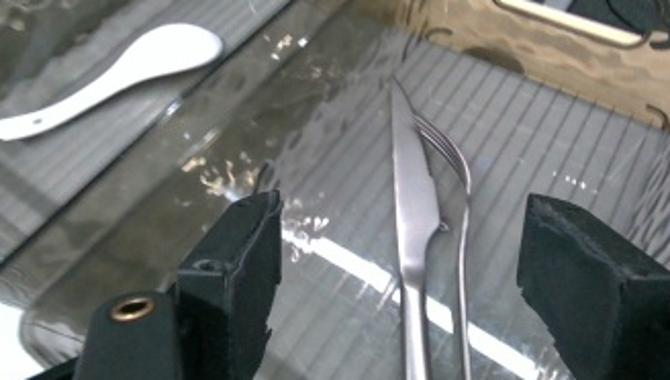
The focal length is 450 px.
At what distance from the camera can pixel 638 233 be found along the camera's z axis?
182mm

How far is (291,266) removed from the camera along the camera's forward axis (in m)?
0.209

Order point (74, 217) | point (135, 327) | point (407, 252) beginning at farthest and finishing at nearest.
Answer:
point (407, 252), point (74, 217), point (135, 327)

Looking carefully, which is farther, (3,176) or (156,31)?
(156,31)

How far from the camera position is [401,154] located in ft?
0.759

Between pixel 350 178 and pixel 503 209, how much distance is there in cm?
7.7

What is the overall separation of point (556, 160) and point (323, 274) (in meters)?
0.132

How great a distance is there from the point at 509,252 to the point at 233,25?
0.222m

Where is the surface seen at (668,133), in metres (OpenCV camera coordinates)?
(0.172, -0.029, 0.219)

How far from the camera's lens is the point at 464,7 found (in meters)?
0.256

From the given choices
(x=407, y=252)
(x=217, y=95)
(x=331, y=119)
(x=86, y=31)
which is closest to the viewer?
(x=217, y=95)

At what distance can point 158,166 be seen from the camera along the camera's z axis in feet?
0.528

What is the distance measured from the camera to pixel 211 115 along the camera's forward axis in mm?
172

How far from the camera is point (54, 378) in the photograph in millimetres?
63

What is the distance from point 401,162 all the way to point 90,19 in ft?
0.761

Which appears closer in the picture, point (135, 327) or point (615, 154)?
point (135, 327)

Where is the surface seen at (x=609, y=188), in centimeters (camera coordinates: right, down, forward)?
(13.6, 0.0, 21.2)

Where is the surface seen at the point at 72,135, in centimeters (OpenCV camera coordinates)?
(-15.0, -3.1, 26.1)

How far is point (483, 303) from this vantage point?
18.8 cm

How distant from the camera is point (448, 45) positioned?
275 millimetres

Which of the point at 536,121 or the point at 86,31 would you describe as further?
the point at 86,31

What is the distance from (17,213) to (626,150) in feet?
1.045

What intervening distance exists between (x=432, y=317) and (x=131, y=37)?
263mm
